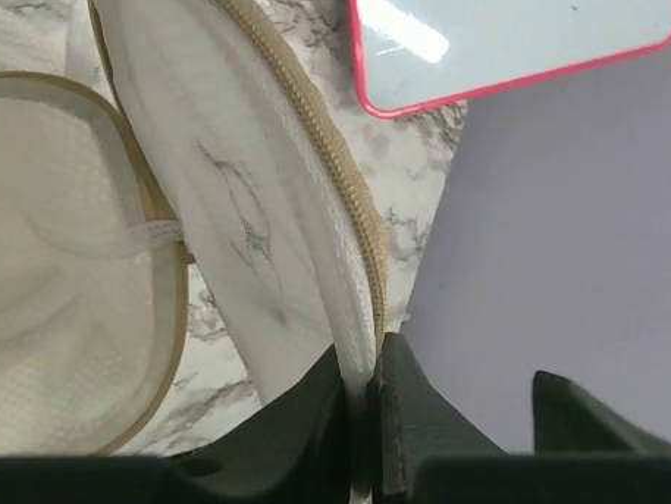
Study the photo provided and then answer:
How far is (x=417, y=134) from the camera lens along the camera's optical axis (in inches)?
22.77

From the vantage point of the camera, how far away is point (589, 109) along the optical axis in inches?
24.15

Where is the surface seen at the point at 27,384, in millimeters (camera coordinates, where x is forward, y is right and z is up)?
(282, -130, -56)

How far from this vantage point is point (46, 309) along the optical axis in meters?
0.299

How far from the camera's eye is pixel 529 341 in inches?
25.47

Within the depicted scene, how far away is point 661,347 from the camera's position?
57.0 centimetres

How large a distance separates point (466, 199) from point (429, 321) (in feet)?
0.471

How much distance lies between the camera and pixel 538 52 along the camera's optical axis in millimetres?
481

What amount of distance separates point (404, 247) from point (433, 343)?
0.143 meters

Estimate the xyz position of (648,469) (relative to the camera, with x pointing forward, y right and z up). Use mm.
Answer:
(33, 17, -12)

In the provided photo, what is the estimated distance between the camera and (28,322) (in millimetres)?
298

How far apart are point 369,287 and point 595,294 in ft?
1.834

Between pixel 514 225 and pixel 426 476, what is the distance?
2.142 ft

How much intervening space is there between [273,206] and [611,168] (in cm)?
54.6

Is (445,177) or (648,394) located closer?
(648,394)

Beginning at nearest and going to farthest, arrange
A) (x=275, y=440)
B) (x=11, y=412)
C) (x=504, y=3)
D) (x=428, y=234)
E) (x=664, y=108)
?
(x=275, y=440) → (x=11, y=412) → (x=504, y=3) → (x=664, y=108) → (x=428, y=234)

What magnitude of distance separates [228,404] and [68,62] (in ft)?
0.921

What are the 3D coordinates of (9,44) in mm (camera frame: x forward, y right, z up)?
(289, -140, 89)

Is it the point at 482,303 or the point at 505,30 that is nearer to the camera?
the point at 505,30

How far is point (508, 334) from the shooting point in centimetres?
66.0

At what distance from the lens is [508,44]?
1.537 ft

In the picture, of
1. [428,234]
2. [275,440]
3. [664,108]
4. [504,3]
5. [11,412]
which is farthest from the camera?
[428,234]

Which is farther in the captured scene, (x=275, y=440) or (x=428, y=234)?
(x=428, y=234)
